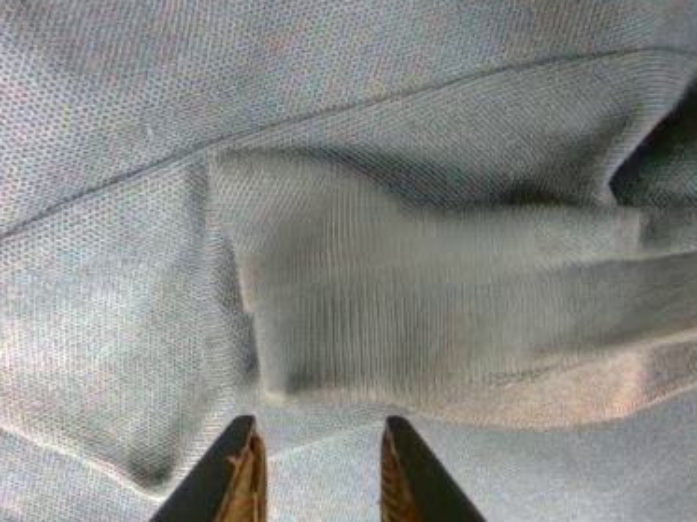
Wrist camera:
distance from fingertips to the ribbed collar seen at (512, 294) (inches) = 2.4
